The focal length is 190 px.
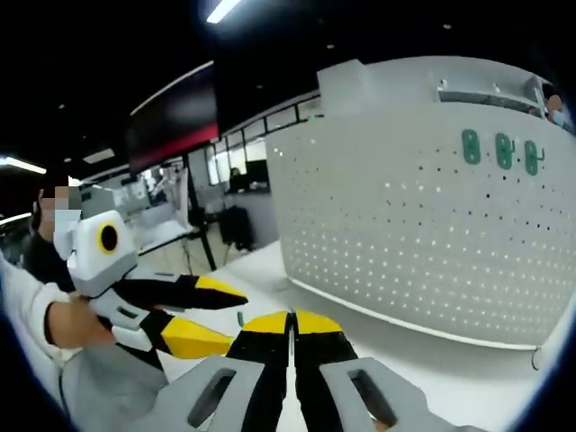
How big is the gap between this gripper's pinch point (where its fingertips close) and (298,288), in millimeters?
353

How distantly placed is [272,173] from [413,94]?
102.69 inches

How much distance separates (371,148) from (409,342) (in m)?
0.333

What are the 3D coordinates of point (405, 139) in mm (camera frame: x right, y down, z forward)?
(153, -112, 205)

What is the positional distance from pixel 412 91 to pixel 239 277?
282.4 cm

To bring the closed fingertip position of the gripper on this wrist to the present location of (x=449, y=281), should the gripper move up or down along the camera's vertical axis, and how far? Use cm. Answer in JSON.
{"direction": "down", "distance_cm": 3.2}

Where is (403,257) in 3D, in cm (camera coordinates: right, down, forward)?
(17.6, 5.4, 25.9)

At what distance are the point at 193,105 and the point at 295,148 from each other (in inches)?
19.98

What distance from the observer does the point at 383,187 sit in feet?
0.830

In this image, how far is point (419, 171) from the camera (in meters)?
0.206

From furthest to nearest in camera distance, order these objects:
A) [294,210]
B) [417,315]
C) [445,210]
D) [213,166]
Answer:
[213,166]
[294,210]
[417,315]
[445,210]

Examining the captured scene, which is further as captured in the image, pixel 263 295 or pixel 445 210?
pixel 263 295

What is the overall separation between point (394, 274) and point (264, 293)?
31.7 cm

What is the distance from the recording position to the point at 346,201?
30.7 cm

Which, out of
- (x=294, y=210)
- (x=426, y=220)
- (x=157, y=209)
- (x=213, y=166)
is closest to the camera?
(x=426, y=220)

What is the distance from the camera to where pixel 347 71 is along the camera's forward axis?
2.047m

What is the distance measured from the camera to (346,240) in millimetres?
334

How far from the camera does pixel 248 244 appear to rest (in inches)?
107.05

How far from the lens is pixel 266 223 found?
242.1 cm

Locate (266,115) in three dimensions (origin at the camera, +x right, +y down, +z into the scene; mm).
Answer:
(-598, -2639, 4122)

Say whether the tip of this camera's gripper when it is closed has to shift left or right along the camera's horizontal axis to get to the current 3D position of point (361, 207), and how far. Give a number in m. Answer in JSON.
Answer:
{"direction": "right", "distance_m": 0.101}

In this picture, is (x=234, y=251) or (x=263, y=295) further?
(x=234, y=251)

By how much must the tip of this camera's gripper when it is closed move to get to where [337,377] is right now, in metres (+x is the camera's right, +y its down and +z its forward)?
(0.004, -0.005, -0.082)

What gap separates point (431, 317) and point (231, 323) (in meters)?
0.398

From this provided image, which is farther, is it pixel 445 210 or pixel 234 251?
pixel 234 251

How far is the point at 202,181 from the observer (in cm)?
480.2

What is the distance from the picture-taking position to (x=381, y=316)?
31.7 cm
